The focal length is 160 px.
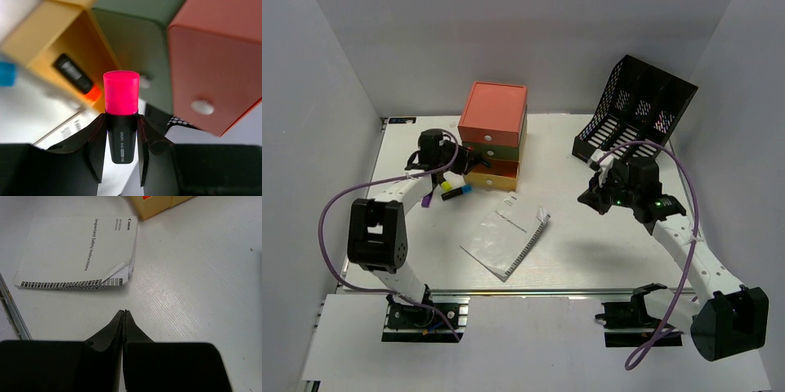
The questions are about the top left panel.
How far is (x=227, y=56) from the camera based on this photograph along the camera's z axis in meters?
0.095

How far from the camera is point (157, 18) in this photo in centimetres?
10.5

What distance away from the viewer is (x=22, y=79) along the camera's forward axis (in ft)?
0.621

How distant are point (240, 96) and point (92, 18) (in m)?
0.138

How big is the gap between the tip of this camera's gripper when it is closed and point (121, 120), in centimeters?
2.5

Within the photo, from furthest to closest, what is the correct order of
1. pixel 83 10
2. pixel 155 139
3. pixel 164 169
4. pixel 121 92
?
1. pixel 83 10
2. pixel 121 92
3. pixel 155 139
4. pixel 164 169

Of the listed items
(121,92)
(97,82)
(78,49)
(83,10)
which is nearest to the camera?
(121,92)

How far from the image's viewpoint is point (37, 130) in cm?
23.5

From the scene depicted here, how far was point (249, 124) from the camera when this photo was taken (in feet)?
2.380

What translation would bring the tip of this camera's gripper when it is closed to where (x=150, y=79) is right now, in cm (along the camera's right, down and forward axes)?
(3.2, -4.0, 3.8)

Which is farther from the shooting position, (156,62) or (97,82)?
(97,82)

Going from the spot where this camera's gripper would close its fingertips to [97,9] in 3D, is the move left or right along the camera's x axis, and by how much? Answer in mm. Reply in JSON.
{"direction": "left", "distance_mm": 20}

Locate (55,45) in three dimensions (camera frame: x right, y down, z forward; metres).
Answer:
(-0.092, -0.069, 0.204)

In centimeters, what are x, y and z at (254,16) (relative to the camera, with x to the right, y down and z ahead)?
(6.7, -4.4, 8.5)

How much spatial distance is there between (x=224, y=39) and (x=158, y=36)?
43 millimetres

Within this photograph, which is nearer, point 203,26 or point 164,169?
point 164,169

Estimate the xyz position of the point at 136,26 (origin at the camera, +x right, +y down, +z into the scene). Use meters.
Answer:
(0.007, -0.054, 0.118)

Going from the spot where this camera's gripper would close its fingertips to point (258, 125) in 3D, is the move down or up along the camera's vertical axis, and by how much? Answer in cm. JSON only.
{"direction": "down", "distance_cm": 10.0}

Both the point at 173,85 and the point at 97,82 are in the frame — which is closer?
the point at 173,85

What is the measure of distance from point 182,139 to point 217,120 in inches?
26.85

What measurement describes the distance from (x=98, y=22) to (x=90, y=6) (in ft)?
0.046

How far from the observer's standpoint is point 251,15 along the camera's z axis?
0.281 ft

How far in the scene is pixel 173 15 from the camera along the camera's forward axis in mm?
104

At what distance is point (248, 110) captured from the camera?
0.130 m

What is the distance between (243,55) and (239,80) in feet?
0.081

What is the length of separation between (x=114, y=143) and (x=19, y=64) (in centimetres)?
14.3

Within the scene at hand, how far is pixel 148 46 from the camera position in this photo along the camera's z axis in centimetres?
13.2
